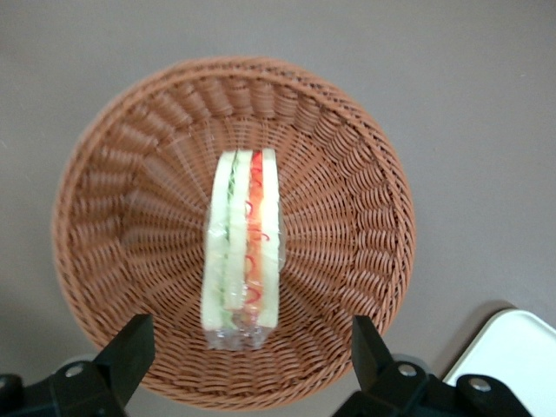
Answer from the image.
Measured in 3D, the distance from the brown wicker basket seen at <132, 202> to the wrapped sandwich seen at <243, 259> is 0.144 m.
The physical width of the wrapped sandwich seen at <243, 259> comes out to 0.052 m.
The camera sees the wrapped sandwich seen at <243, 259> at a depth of 0.221 m.
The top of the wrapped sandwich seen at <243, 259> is 0.131 m above the table.
